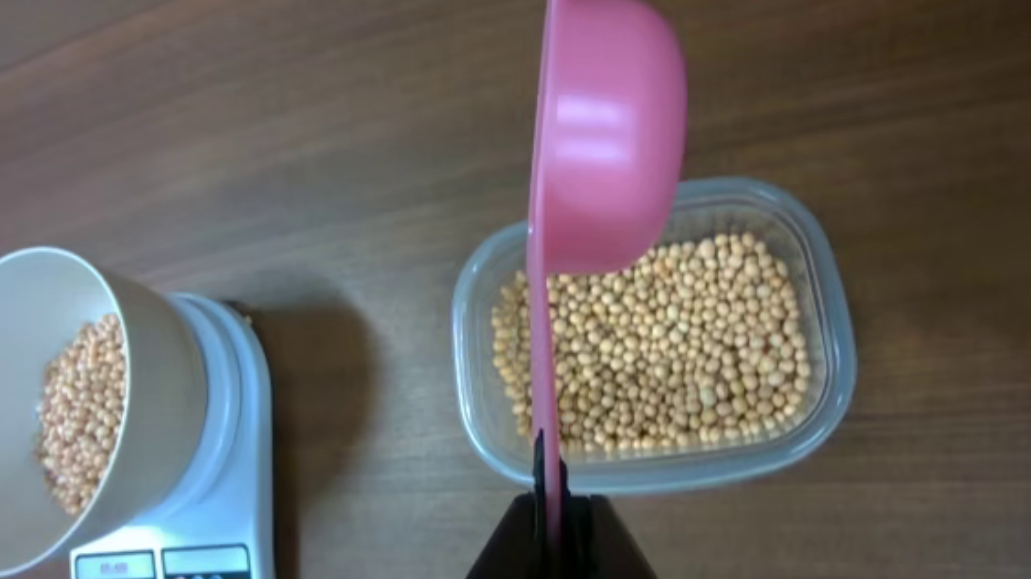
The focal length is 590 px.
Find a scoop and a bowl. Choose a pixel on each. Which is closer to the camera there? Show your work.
Scoop: at (613, 108), depth ≈ 11.8 cm
Bowl: at (48, 291), depth ≈ 34.5 cm
Comparison: 11.8 < 34.5
Closer: scoop
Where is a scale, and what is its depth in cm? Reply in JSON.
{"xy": [174, 578], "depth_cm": 35.2}
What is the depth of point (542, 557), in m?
0.08
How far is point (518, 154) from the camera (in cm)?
35.2
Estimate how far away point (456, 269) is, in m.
0.35
